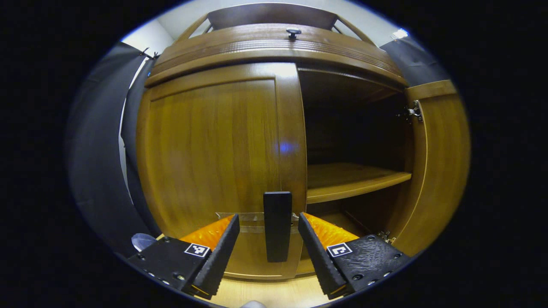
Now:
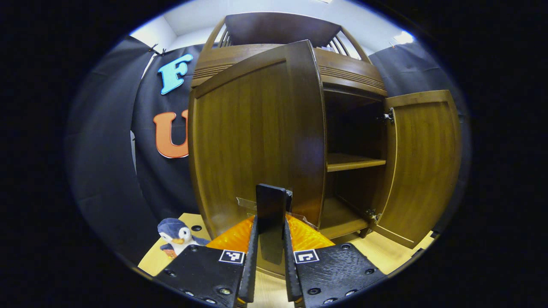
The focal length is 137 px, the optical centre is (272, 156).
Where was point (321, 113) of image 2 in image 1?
moved
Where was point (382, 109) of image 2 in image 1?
[405, 103]
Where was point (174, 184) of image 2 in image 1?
hidden
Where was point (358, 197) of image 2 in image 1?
[371, 217]
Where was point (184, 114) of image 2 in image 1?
hidden
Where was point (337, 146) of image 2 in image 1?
[346, 154]
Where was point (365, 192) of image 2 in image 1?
[380, 212]
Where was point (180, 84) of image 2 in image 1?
hidden
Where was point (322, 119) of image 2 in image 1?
moved
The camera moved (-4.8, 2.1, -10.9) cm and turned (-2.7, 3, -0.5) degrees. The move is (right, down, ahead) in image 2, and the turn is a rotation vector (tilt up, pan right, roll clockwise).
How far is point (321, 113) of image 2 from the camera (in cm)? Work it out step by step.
In image 1: it moved, so can't triangulate
Depth ≈ 11.2 cm
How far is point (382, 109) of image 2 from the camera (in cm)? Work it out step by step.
In image 1: (405, 103)
Lens distortion: too large to triangulate
Depth ≈ 27.7 cm
